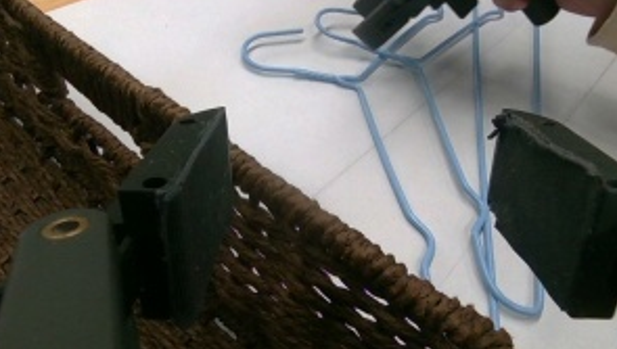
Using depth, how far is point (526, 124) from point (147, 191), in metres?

0.083 metres

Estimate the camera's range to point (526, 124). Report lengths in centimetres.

10.3 centimetres

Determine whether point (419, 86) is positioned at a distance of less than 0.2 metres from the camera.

nope

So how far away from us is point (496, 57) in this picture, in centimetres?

40.3 centimetres

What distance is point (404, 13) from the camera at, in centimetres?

32.9 centimetres

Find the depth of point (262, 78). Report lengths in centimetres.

36.0 centimetres

